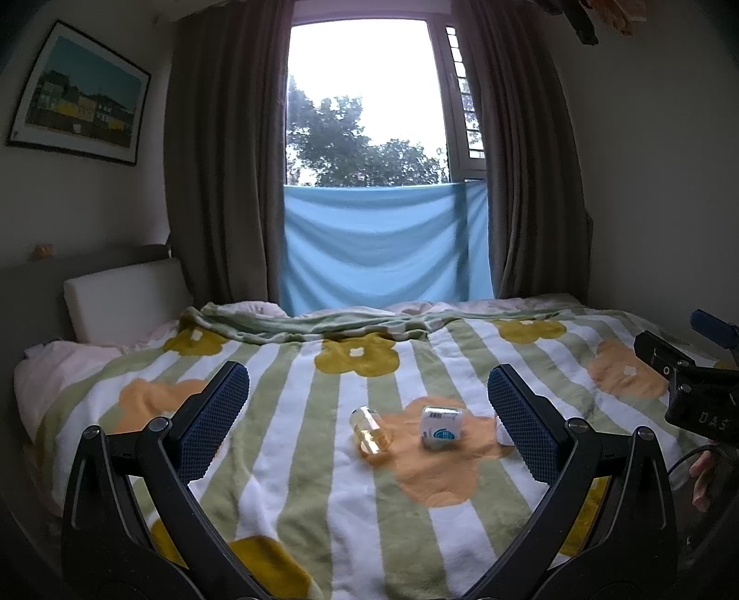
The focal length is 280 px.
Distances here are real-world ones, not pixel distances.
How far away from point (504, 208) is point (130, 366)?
5.036 ft

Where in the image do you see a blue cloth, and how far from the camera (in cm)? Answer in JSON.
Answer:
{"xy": [384, 245], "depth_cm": 132.1}

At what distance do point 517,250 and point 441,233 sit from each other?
0.379m

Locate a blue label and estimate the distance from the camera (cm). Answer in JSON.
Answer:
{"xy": [445, 435], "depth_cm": 47.5}

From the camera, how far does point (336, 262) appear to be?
4.263 ft

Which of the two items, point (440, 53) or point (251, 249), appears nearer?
point (251, 249)

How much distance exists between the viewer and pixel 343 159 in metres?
1.343

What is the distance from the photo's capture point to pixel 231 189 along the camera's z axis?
1027mm

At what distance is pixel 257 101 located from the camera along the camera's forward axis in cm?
106.4

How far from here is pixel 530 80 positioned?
107.8 centimetres

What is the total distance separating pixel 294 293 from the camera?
1.269m

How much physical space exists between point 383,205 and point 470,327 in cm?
70.5

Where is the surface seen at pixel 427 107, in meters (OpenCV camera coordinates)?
(0.327, -1.051, 1.345)

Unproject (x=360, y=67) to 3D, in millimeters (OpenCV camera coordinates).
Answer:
(-55, -1328, 1296)

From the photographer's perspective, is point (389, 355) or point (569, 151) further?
point (569, 151)

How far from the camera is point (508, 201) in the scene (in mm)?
1164

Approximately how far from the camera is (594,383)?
0.551 meters

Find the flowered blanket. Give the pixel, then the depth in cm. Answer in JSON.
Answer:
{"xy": [324, 485], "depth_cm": 38.8}

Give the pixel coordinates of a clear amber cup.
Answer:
(370, 432)

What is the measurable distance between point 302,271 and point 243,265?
30.3 centimetres

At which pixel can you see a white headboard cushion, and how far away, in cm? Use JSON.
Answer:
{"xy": [125, 300], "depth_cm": 73.1}

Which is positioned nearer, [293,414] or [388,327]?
[293,414]
